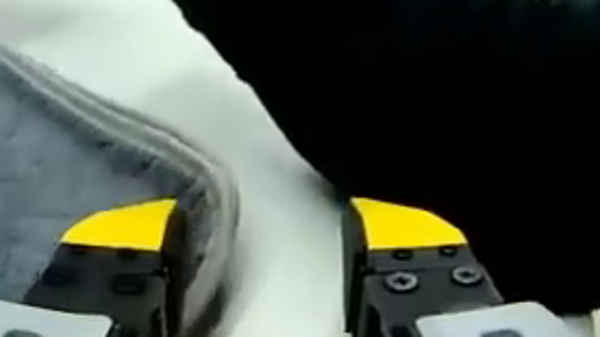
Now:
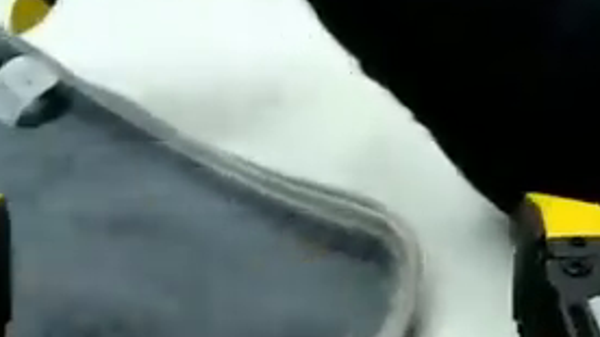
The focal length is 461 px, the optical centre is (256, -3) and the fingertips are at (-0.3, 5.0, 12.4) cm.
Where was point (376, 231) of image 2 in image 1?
[189, 169]
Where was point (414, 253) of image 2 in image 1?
[228, 196]
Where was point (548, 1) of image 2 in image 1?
out of view
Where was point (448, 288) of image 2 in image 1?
[266, 242]
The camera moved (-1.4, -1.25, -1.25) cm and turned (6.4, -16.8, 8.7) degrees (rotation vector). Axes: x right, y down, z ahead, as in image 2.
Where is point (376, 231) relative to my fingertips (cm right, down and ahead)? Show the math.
Same point in image 1: (189, 169)
Lens distortion: too large to triangulate
Depth ~ 15.4 cm
Right of the camera ~ 4.5 cm
Down from the camera ~ 8.8 cm
Offset = (right, down, depth) - fingertips = (4.5, 8.8, 15.4) - (-0.3, 5.0, 12.4) = (4.8, 3.8, 3.0) cm
Would the fingertips close on that exact spot? no
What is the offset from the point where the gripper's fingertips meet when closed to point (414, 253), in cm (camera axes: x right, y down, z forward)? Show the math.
Same point in image 1: (228, 196)
Lens distortion: too large to triangulate
Depth ~ 13.9 cm
Right of the camera ~ 5.6 cm
Down from the camera ~ 9.1 cm
Offset = (right, down, depth) - fingertips = (5.6, 9.1, 13.9) - (-0.3, 5.0, 12.4) = (5.9, 4.1, 1.5) cm
Would the fingertips close on that exact spot? no
